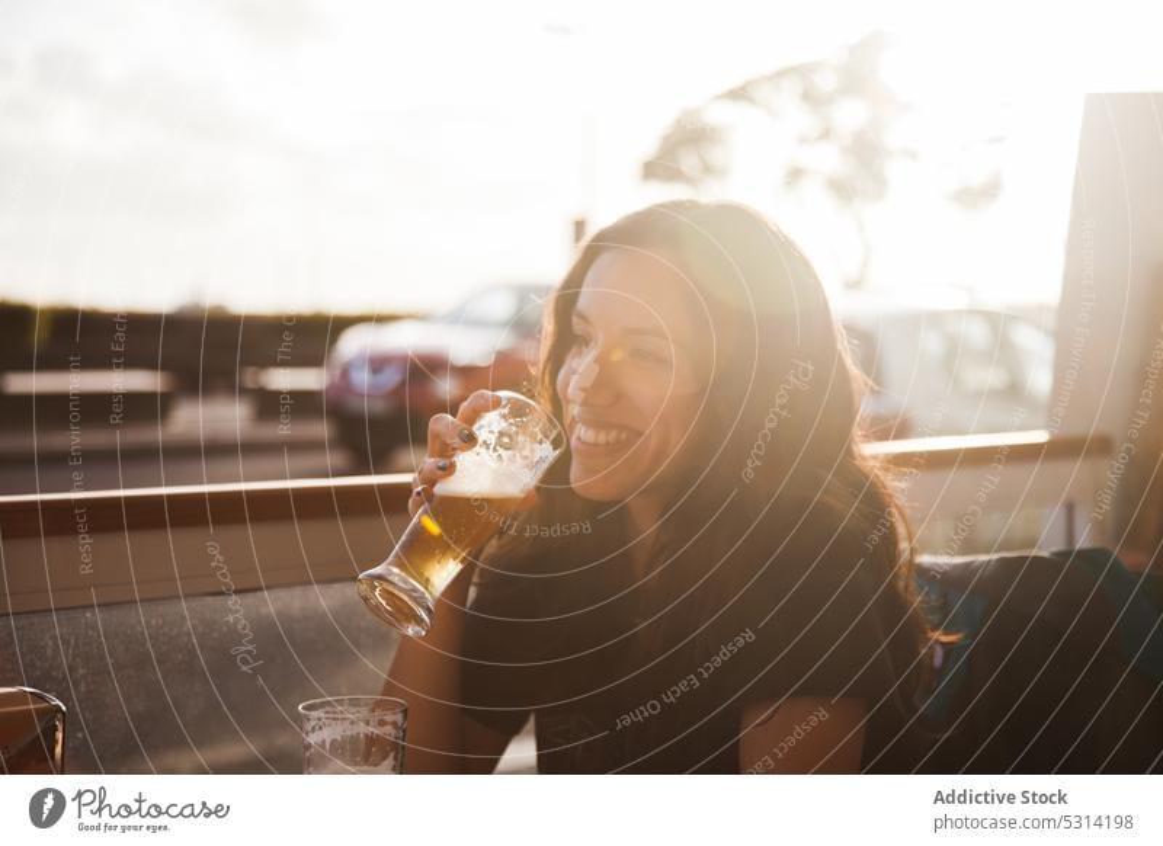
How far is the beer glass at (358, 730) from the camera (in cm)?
74.0
